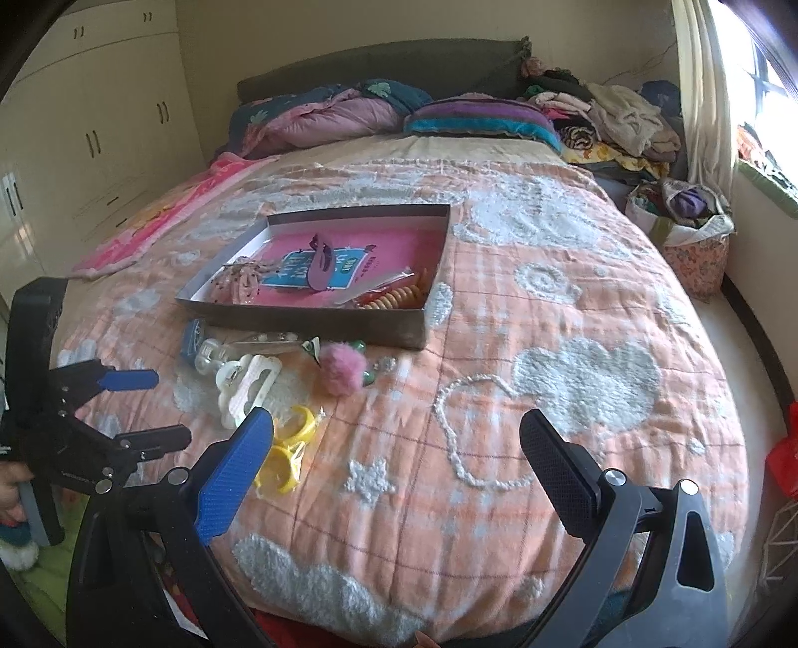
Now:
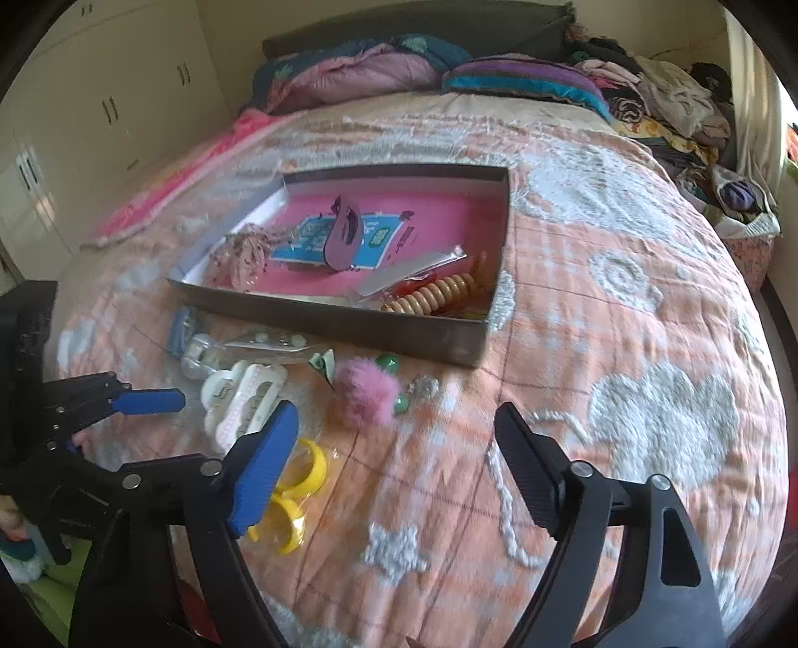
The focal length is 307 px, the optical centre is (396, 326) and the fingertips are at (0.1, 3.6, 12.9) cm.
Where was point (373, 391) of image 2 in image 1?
[348, 361]
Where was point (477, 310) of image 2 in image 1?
[418, 306]
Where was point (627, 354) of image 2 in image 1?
[543, 333]
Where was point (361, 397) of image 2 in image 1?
[340, 366]
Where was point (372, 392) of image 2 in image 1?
[348, 362]
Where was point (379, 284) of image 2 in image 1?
[349, 296]
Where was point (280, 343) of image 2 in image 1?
[277, 338]
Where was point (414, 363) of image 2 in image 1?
[376, 349]
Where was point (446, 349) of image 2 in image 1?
[398, 336]
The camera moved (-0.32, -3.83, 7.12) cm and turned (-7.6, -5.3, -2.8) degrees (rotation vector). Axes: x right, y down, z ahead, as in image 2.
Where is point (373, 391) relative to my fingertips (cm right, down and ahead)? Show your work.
In image 1: (348, 361)
Lens distortion: small
Without the rotation = (348, 361) rotated by (7.6, 5.3, 2.8) degrees = (376, 318)
Parallax in y = 318 - 391 = -73 px
Pixels from centre = 318 - 326 = -8 px
Depth = (focal length · move down - pixels from centre · move ahead) / parallax = (307 · (-3.83) - (-8) · 7.12) / (-73) = (-1175.81 - (-56.96)) / (-73) = -1118.85 / (-73) = 15.3 cm
Right of the camera = (x - centre x) · depth / focal length = (373 - 396) · 15.3 / 307 = -1.1 cm
Down from the camera = (y - centre y) · depth / focal length = (391 - 326) · 15.3 / 307 = 3.2 cm
From the fingertips = (right, down, depth) - fingertips = (-1.1, 3.2, 15.3) - (0.1, 3.6, 12.9) = (-1.2, -0.4, 2.4) cm
Between the fingers? no
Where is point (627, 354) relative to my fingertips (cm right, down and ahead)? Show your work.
In image 1: (543, 333)
Lens distortion: too large to triangulate
Depth by eye ≈ 16.6 cm
Right of the camera ≈ 15.8 cm
Down from the camera ≈ 1.9 cm
From the fingertips = (right, down, depth) - fingertips = (15.8, 1.9, 16.6) - (0.1, 3.6, 12.9) = (15.7, -1.7, 3.7) cm
Between the fingers? no
